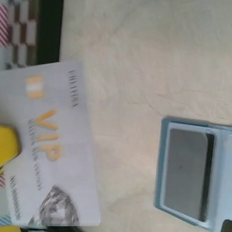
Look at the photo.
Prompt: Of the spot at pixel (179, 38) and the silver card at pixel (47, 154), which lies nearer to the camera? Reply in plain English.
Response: The silver card at pixel (47, 154), by the look of it.

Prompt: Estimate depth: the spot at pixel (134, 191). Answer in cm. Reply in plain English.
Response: Around 35.5 centimetres.

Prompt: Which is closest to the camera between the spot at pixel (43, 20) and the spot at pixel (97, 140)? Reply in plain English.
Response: I'd say the spot at pixel (97, 140).

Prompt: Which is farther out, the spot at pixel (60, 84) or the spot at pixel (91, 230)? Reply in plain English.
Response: That would be the spot at pixel (91, 230).

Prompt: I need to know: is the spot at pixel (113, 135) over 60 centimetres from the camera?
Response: No

